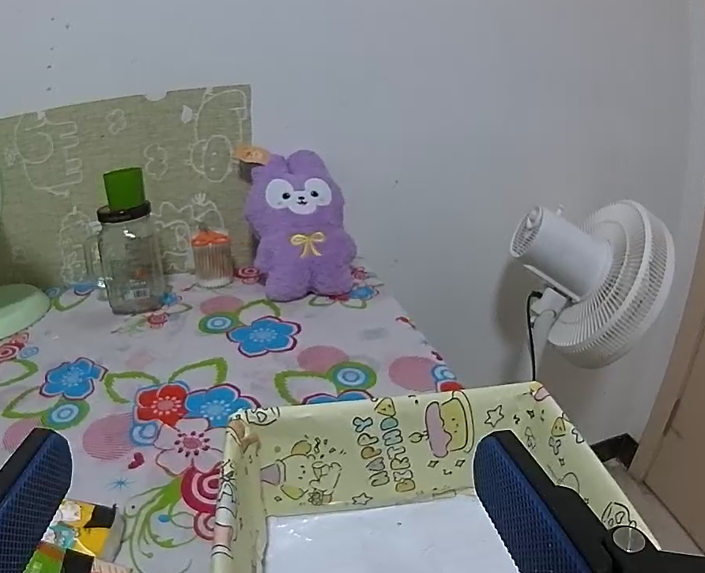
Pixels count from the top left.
Along the viewing direction, how far away is the surface at 177,265?
~73.1 centimetres

Tell me which of the surface at 78,23 and the surface at 641,496 sits nearer to the lens.
the surface at 78,23

What is the distance between the camera and the surface at 118,297?
~58.3 centimetres

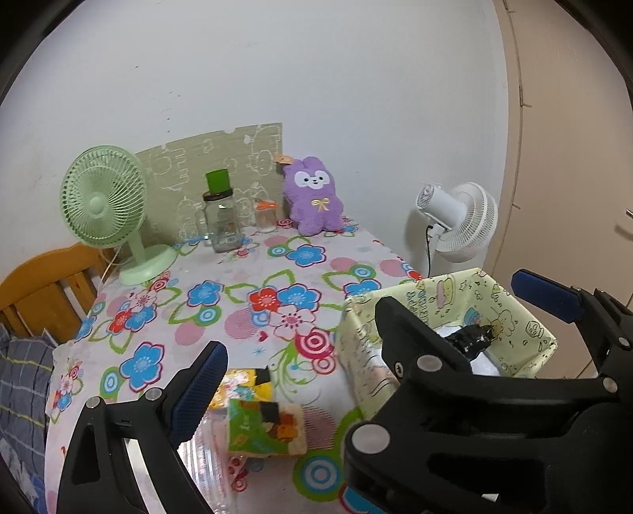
Along the viewing direction, how far away is the surface at 342,421?
~22.0 centimetres

Tell me which of the surface at 284,305 and the surface at 372,403 sits nearer to the lens.
the surface at 372,403

What is the distance between the camera and the surface at 176,399?
~6.9 centimetres

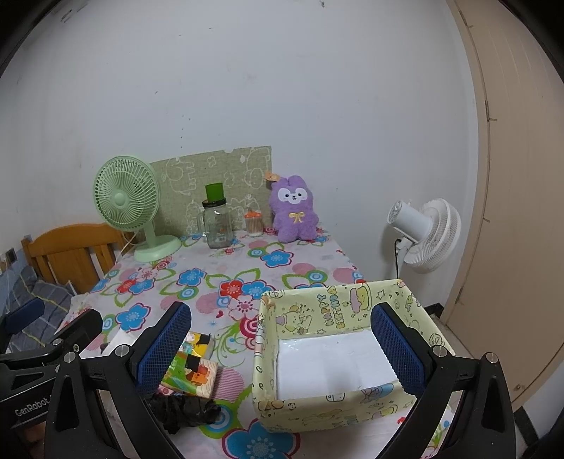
Along the viewing direction, how far away is the surface at 159,135?
~59.7 centimetres

Tell me which of the surface at 364,327 and the surface at 337,232 sits nearer to the lens.
the surface at 364,327

What is the distance between the camera and the surface at 361,392?
~13.2 centimetres

